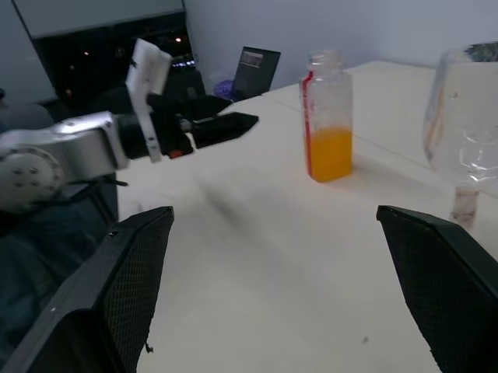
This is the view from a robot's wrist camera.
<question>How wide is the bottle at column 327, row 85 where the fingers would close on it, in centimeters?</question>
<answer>The bottle at column 327, row 85: about 5.8 centimeters.</answer>
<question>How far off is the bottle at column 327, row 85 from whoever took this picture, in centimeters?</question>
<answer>It's roughly 34.2 centimeters from the lens.</answer>
